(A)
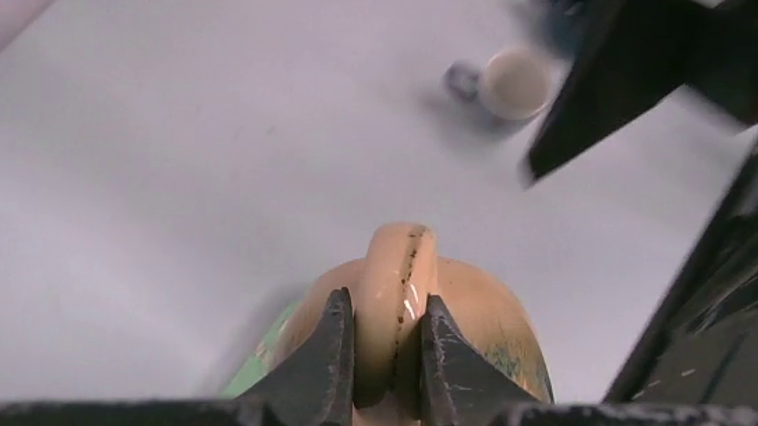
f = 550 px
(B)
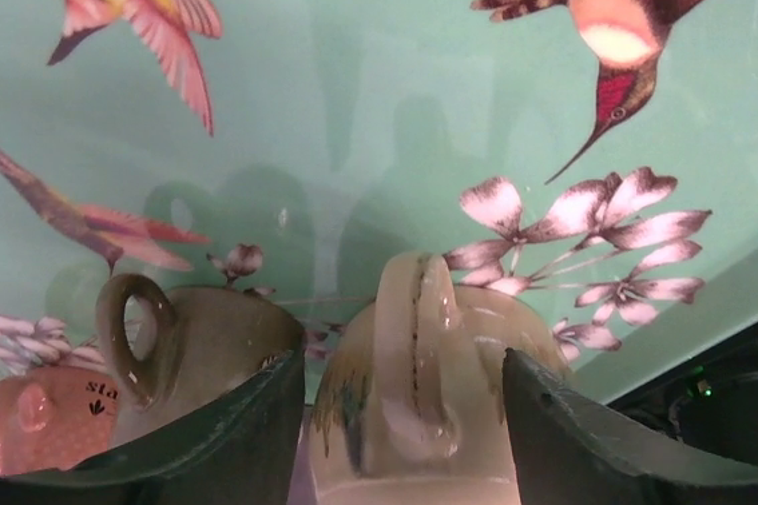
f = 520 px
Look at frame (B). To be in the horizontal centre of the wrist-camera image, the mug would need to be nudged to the right.
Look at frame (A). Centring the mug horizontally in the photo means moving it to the left.
